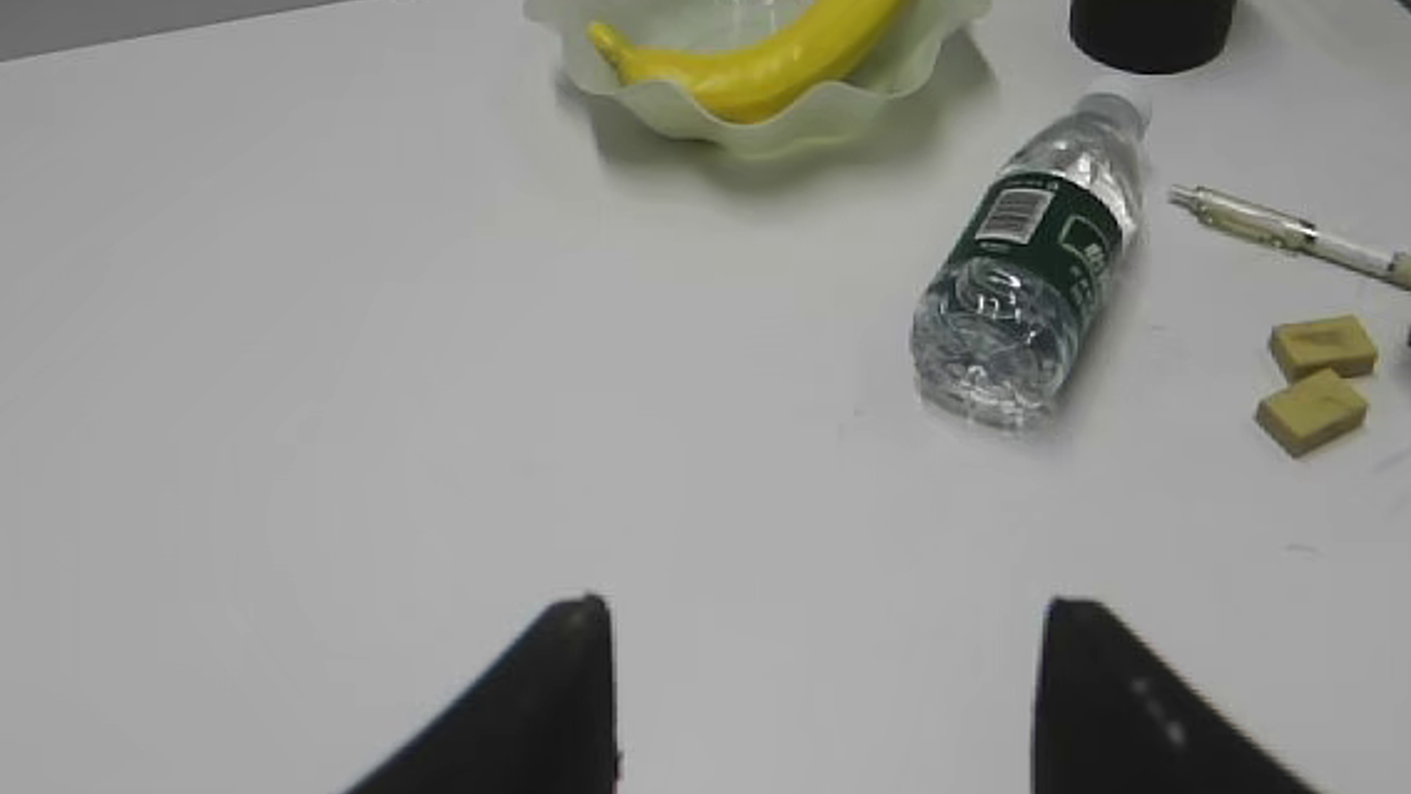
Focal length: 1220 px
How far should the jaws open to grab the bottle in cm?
5.6 centimetres
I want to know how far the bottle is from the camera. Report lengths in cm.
41.9 centimetres
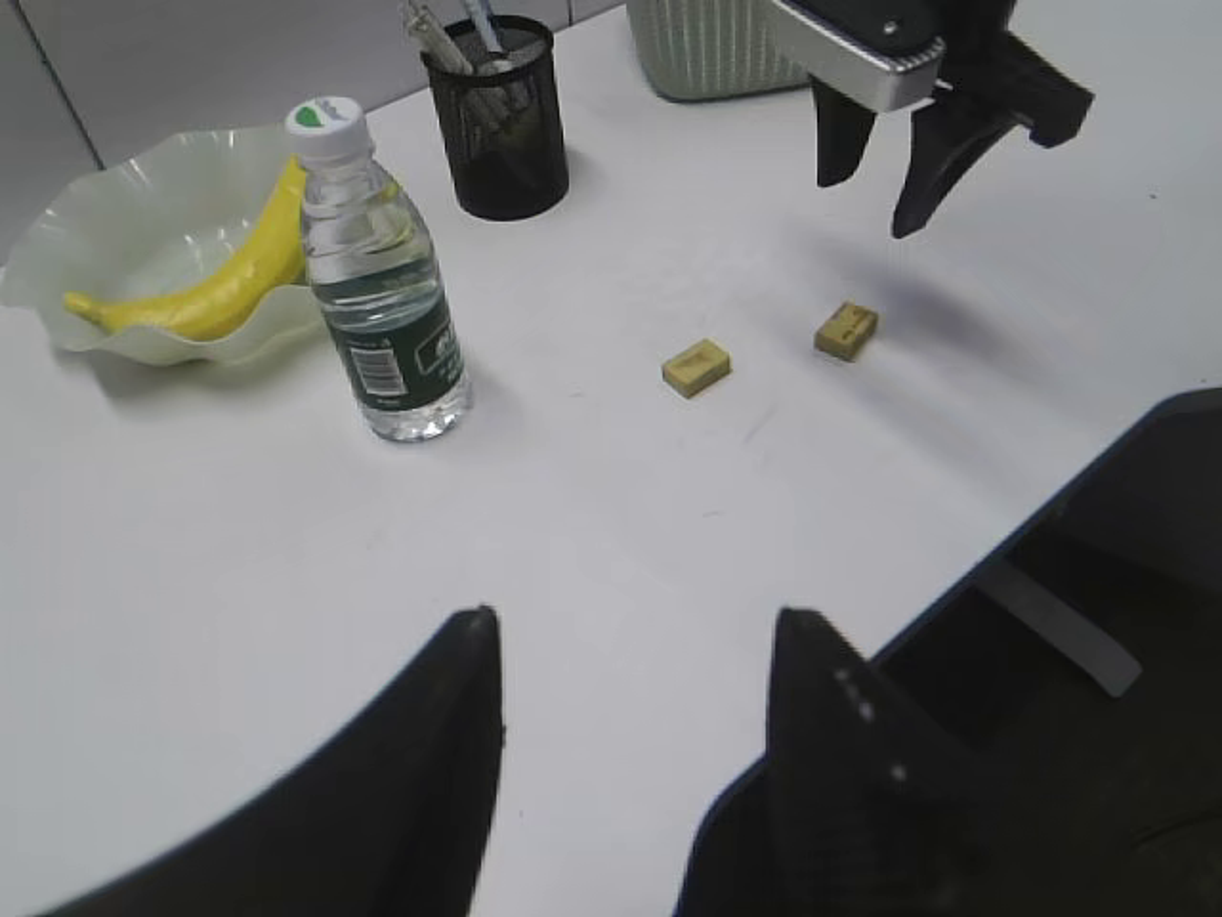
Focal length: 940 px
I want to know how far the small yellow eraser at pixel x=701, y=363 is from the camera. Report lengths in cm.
49.4 centimetres
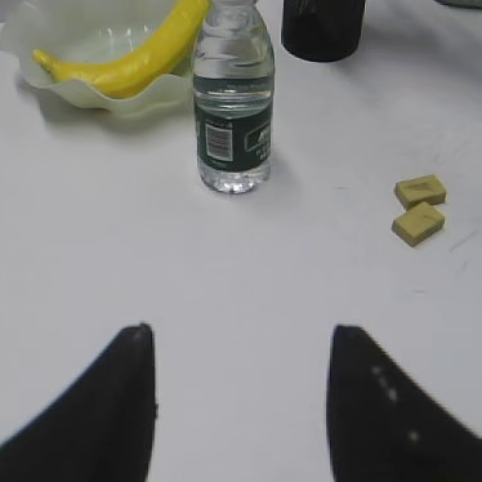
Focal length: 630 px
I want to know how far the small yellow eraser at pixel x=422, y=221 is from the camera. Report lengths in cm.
45.7 centimetres
